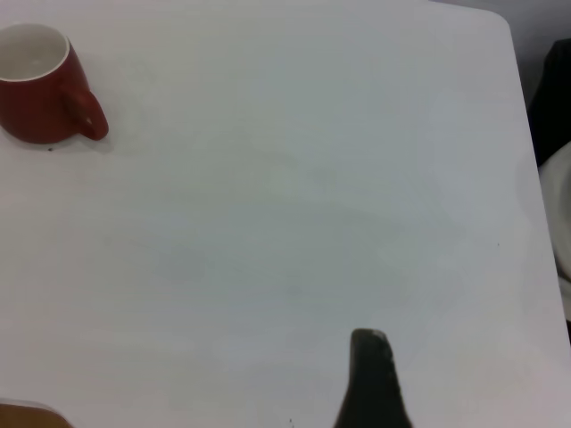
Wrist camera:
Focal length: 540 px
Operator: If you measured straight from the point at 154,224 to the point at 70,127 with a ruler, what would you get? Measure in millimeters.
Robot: 136 millimetres.
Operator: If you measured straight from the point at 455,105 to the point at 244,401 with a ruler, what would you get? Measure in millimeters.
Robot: 417 millimetres.
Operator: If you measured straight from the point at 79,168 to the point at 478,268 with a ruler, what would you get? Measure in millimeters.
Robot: 408 millimetres.
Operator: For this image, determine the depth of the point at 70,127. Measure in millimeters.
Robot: 555 millimetres.
